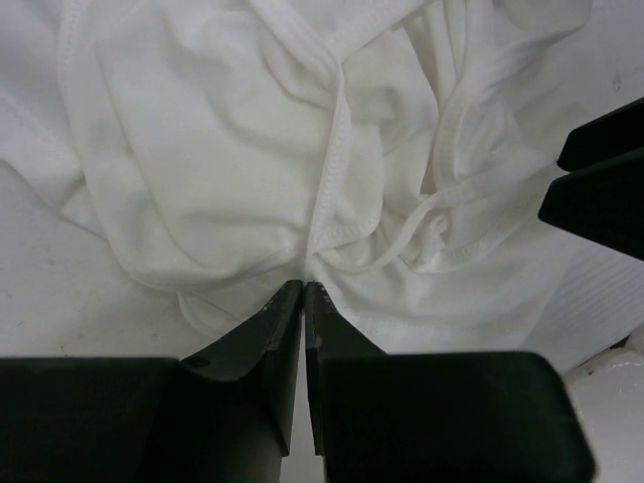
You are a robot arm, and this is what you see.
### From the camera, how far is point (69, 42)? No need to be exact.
12 cm

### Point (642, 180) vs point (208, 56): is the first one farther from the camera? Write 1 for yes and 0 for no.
0

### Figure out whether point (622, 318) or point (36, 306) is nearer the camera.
point (36, 306)

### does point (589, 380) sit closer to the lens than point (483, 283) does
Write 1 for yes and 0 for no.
0

